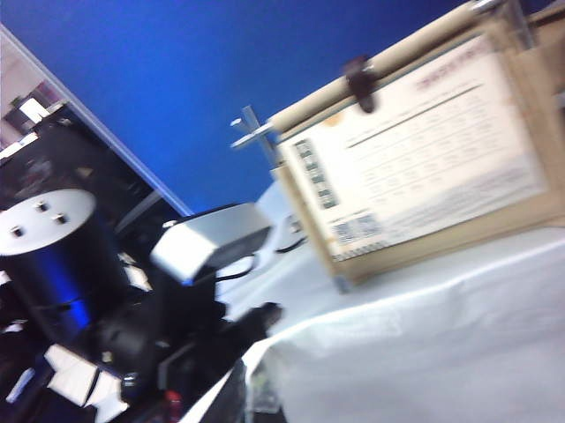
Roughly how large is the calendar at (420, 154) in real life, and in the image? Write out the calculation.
Real span: about 16.5 cm
Opposite edges: (307, 207), (519, 109)
Span in the image = sqrt((519 - 307)^2 + (207 - 109)^2) = 234 px
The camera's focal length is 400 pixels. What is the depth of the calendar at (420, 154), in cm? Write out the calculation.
Depth = focal length * real span / span in the image = 400 * 16.5 / 234 = 28.2 cm
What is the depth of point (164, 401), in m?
0.207
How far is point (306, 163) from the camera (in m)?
0.326
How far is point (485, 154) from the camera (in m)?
0.266
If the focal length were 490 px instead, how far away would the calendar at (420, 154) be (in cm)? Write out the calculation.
Depth = focal length * real span / span in the image = 490 * 16.5 / 234 = 34.6 cm
